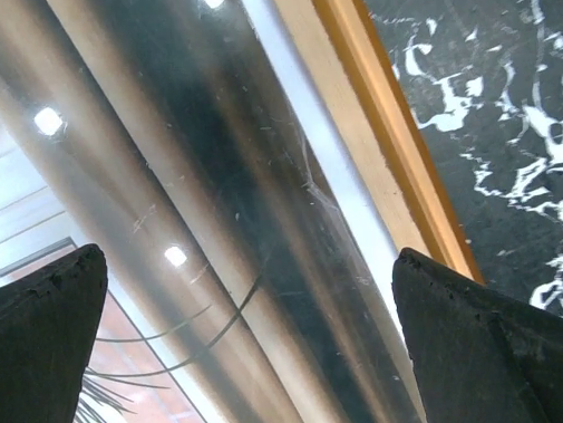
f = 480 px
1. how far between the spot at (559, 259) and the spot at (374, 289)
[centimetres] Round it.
9cm.
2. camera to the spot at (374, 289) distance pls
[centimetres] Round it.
23cm.
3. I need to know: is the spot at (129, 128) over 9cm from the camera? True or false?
True.
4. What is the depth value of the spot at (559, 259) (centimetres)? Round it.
23cm.
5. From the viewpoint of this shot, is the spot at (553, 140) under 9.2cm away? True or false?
False.
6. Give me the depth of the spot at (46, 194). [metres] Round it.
0.20m.
